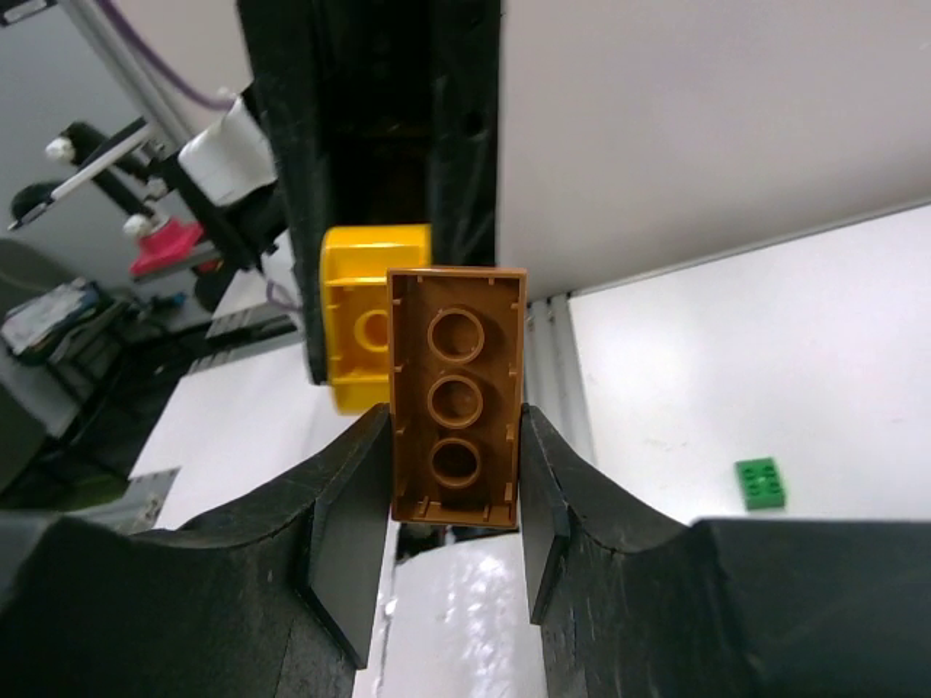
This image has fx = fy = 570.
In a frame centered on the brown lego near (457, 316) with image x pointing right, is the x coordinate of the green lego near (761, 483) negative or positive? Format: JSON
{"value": "positive"}
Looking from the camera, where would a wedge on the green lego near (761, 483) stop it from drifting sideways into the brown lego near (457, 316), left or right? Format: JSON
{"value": "left"}
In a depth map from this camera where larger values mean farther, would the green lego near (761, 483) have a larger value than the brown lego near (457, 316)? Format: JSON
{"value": "yes"}
